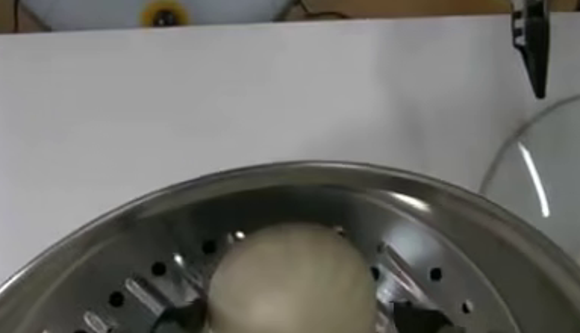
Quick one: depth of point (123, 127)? Approximately 360 mm.
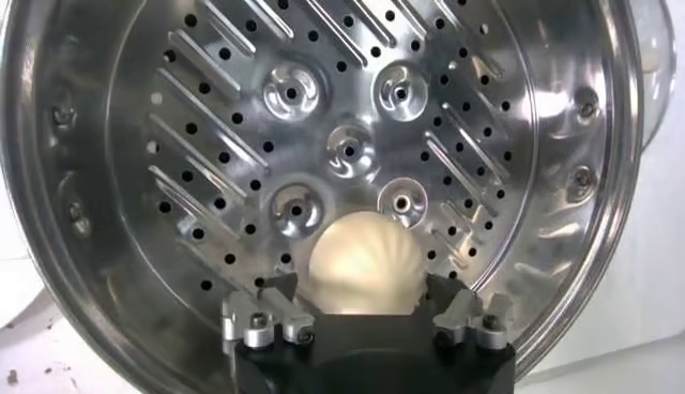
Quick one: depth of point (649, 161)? Approximately 463 mm.
